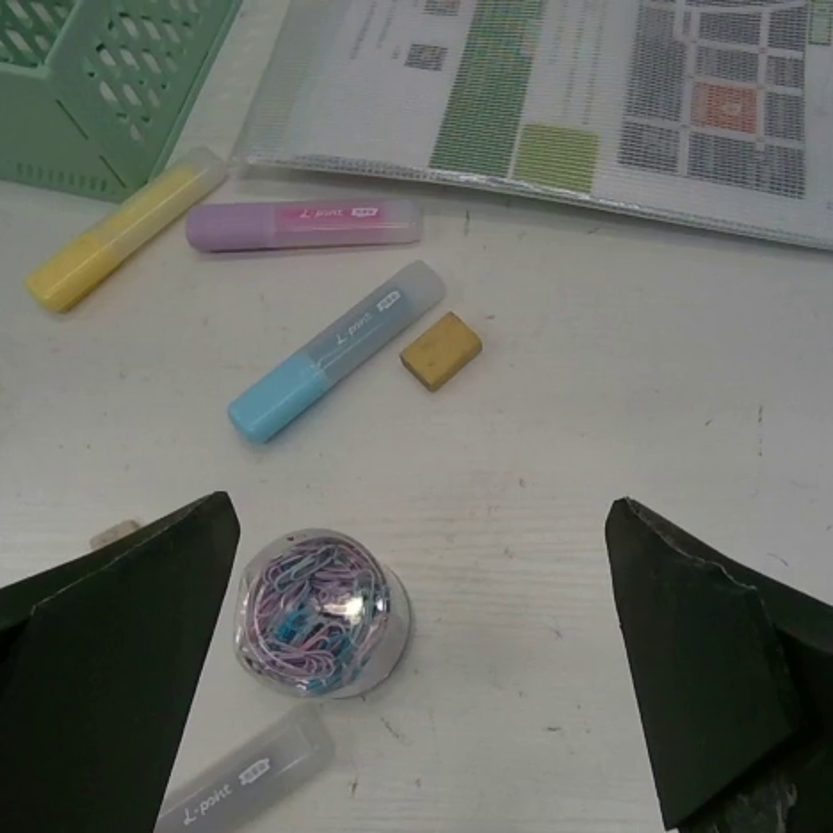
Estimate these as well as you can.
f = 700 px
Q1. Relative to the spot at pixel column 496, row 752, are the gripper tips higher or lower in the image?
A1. Higher

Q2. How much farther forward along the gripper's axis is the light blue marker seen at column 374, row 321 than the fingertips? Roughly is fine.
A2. 17 cm

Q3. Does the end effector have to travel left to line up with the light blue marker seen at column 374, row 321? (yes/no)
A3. Yes

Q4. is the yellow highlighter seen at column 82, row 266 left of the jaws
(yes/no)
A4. Yes

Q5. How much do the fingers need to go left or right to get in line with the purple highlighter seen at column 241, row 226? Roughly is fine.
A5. 10 cm to the left

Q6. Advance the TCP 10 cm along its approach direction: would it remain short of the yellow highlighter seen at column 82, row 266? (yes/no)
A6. Yes

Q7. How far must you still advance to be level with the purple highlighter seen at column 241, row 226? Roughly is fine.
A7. 22 cm

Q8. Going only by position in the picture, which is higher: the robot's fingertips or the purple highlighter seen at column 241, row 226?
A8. The purple highlighter seen at column 241, row 226

